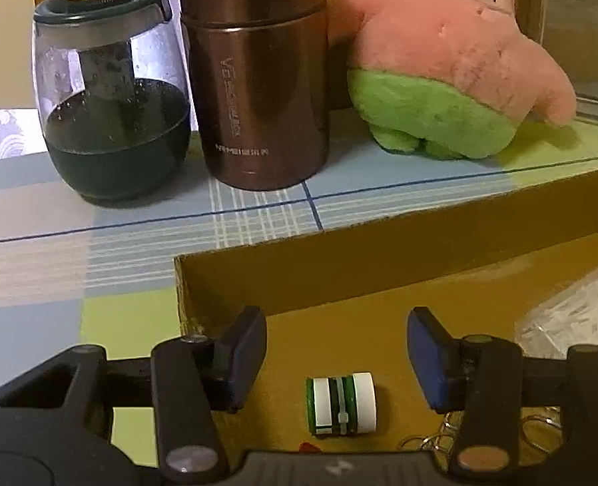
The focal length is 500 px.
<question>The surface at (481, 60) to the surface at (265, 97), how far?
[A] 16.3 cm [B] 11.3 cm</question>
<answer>A</answer>
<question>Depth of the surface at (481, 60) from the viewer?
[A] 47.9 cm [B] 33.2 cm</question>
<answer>B</answer>
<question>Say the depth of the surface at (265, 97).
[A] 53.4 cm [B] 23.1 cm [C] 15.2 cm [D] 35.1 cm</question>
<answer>D</answer>
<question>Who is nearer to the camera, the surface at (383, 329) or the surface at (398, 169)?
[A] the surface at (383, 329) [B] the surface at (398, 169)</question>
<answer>A</answer>
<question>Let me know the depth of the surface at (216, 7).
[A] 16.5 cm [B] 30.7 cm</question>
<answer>B</answer>
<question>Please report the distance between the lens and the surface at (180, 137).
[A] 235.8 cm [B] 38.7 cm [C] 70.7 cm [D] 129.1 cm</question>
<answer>B</answer>
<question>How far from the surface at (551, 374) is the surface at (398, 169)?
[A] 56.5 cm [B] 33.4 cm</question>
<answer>B</answer>
